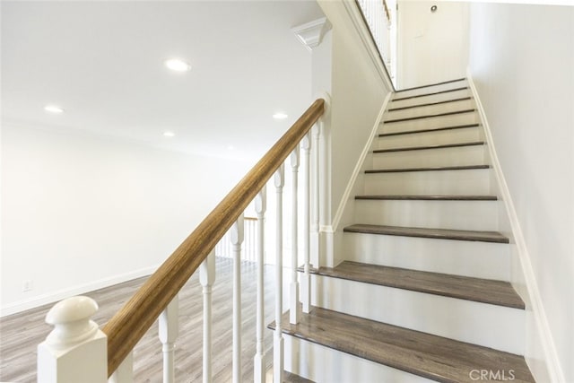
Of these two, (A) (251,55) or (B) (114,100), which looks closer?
(A) (251,55)

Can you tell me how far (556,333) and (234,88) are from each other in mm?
2143

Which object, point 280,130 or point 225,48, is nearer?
point 225,48

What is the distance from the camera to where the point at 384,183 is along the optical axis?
1.86 metres

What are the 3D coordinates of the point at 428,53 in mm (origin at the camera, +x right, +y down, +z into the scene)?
(2131, -2083, 3904)

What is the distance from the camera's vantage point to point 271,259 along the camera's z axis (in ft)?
17.2

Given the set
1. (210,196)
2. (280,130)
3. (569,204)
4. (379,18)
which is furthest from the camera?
(210,196)

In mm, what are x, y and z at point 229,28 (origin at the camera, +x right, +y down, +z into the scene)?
(-291, -821, 1302)

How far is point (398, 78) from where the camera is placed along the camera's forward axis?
4129 millimetres

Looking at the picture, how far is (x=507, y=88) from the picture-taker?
1.29 meters

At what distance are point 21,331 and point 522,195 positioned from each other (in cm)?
429

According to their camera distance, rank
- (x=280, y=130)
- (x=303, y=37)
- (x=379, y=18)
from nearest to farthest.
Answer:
(x=303, y=37)
(x=379, y=18)
(x=280, y=130)

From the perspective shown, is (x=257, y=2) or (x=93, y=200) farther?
(x=93, y=200)

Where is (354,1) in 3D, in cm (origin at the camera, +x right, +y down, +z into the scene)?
(42, -117, 160)

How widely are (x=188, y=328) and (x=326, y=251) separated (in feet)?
6.88

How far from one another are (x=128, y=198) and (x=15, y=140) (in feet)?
4.88

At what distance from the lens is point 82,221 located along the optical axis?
11.9 feet

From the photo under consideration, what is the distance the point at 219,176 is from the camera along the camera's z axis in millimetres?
6066

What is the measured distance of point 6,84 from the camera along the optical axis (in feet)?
6.44

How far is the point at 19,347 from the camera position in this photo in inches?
95.3

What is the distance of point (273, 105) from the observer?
2512 millimetres

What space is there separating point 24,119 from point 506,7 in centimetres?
445

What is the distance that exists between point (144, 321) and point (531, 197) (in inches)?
49.5
